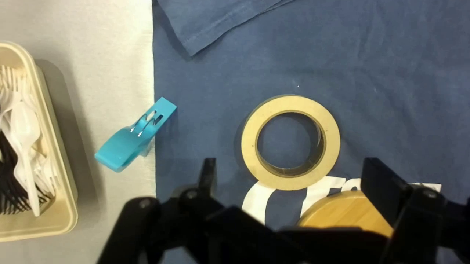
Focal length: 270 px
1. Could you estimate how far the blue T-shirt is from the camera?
approx. 308mm
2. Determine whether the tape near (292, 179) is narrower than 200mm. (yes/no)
yes
